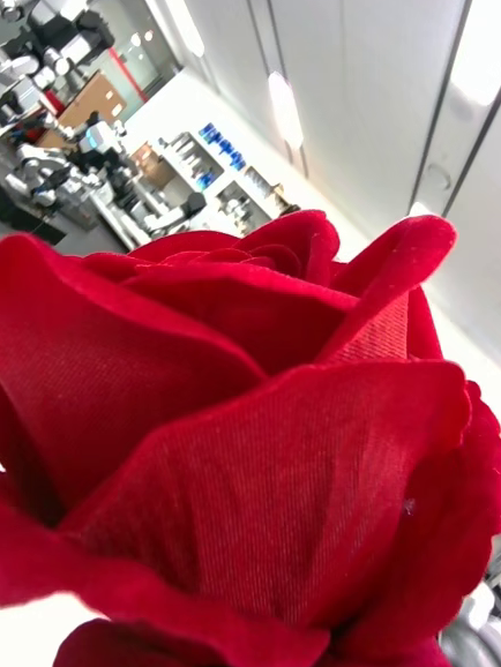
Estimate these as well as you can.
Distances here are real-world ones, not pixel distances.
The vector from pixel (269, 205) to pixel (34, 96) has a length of 4.3 m.
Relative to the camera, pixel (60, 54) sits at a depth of 2.2 m.
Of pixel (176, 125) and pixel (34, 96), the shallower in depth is pixel (34, 96).
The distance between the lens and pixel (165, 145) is 6.6 m.
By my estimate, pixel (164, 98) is 6.7 m from the camera.
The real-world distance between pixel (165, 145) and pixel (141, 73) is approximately 1.3 m.
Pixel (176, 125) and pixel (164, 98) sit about 0.5 m from each other.
